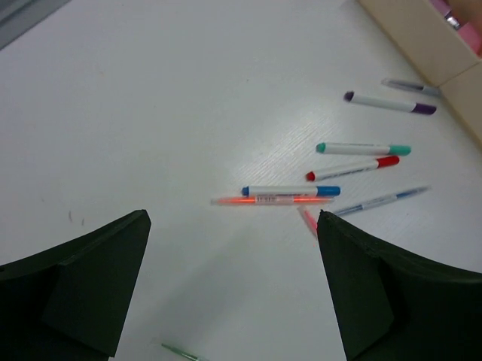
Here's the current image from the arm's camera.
To place the blue-capped white marker at x=251, y=191 at the teal-tipped marker at x=327, y=148, the robot would have to move it horizontally to the right in the image.
the location of the blue pen at x=390, y=198 relative to the teal-tipped marker at x=327, y=148, in camera left/right, up/down, forward/back: 0.083m right, 0.065m down and 0.003m forward
